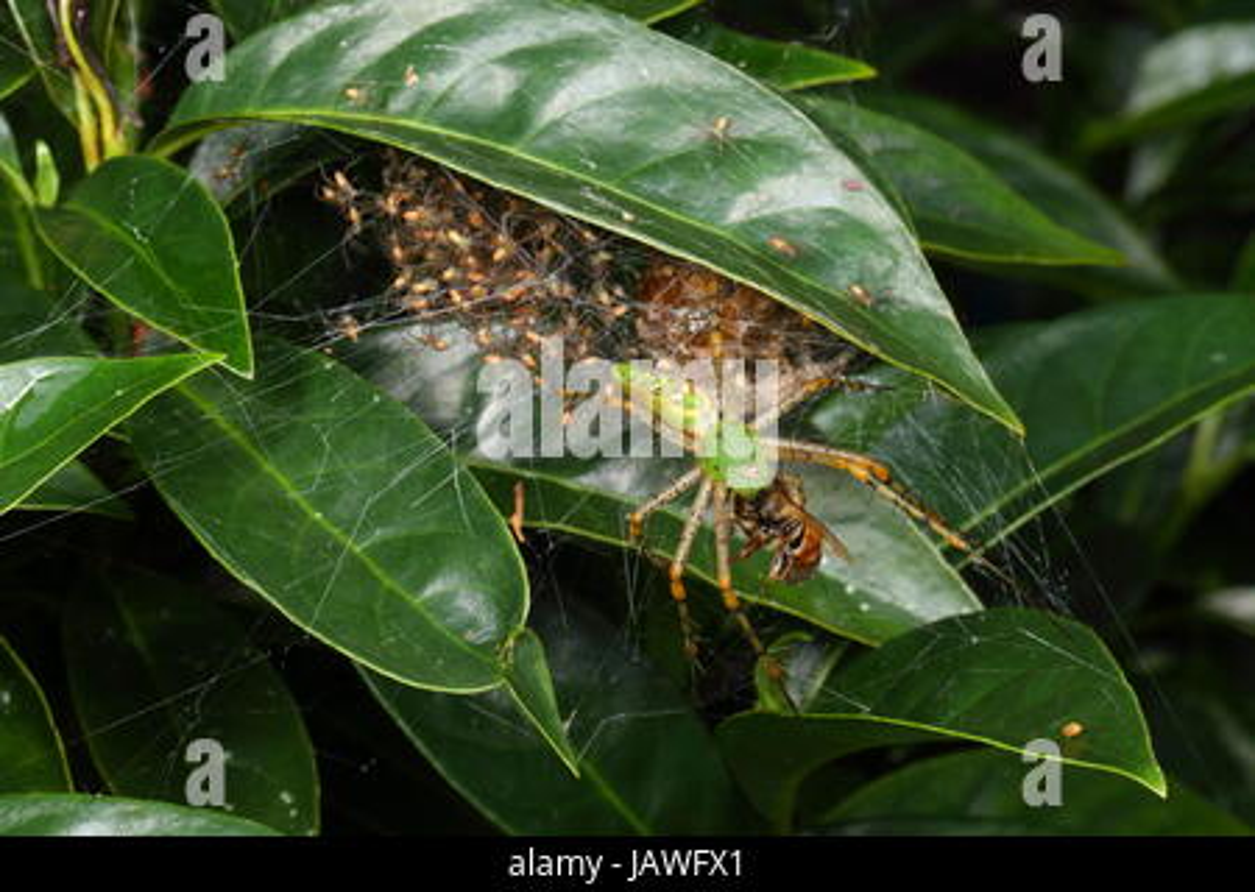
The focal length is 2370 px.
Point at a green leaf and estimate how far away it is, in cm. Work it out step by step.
Position in the image: (626, 483)
Edges: (347, 355), (966, 611)
Size in pixels = sqrt((966 - 347)^2 + (611 - 355)^2) = 670 px
Real size ≈ 6.5 cm
Depth = focal length * real size / size in pixels = 2370 * 6.5 / 670 = 23.0 cm
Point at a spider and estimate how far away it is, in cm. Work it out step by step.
Position in the image: (754, 486)
Edges: (617, 397), (985, 564)
Size in pixels = sqrt((985 - 617)^2 + (564 - 397)^2) = 404 px
Real size ≈ 4.0 cm
Depth = focal length * real size / size in pixels = 2370 * 4.0 / 404 = 23.5 cm
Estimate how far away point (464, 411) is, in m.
0.229
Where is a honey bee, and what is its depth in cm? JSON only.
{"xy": [785, 531], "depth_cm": 22.8}
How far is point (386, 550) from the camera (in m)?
0.207
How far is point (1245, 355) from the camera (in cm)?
25.7
